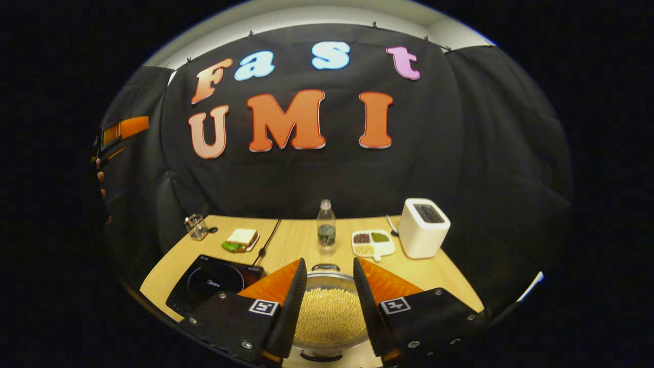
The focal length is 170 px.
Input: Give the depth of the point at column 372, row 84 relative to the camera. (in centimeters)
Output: 46.5 cm
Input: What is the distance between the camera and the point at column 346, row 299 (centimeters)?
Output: 33.3 cm
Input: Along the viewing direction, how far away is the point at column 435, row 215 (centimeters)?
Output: 47.1 cm
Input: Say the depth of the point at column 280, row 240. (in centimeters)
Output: 62.1 cm
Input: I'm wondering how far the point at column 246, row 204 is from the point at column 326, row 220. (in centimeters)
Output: 50.0 cm
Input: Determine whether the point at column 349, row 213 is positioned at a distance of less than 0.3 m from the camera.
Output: no
